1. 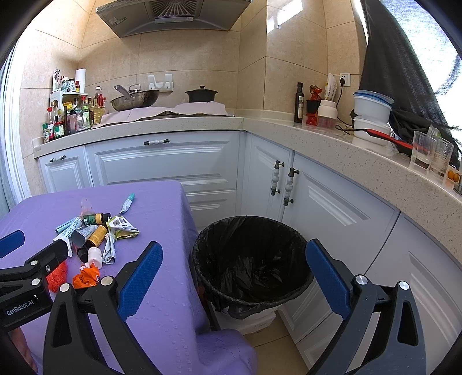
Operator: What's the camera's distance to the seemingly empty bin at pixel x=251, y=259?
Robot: Looks like 50.1 centimeters.
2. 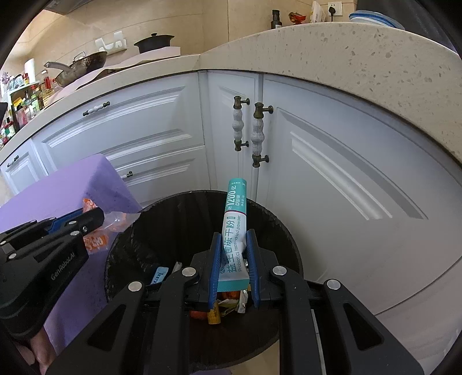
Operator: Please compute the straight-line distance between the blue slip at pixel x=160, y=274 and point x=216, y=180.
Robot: 60.3 centimeters
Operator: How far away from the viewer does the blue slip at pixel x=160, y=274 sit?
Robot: 28.8 centimeters or so.
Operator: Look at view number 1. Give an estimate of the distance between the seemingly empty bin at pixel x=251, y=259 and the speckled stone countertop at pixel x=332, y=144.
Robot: Around 38.2 centimeters, point to point.
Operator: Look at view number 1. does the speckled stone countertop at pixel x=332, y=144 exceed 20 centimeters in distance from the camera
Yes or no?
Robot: Yes
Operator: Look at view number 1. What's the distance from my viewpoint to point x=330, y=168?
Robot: About 34.6 centimeters from the camera.
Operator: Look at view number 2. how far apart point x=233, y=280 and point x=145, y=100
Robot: Roughly 64.1 centimeters in a straight line.
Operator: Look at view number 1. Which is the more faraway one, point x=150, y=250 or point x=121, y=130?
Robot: Point x=121, y=130 is further.
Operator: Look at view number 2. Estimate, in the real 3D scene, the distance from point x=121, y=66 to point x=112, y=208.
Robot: approx 52.9 centimeters
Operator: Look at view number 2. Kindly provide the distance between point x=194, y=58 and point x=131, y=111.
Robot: About 29.1 centimeters.
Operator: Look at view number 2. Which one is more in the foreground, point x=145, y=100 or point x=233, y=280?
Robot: Point x=233, y=280, by the look of it.
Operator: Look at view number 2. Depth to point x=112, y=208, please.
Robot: Maybe 28.1 centimeters.
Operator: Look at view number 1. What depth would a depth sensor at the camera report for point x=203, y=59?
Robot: About 102.8 centimeters.
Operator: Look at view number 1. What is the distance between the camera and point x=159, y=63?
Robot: Point x=159, y=63 sits about 94.9 centimeters away.
